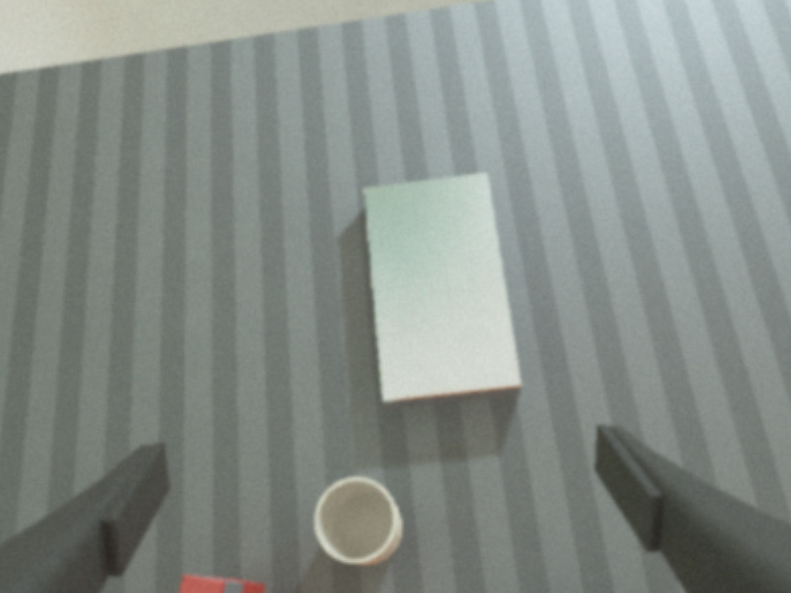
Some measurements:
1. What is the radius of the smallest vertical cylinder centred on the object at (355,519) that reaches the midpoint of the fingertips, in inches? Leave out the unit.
1.9
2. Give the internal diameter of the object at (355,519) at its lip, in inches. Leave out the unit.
1.7
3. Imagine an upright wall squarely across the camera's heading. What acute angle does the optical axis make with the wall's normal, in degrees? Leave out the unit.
66
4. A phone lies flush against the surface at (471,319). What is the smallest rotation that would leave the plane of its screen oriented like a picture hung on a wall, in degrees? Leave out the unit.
90
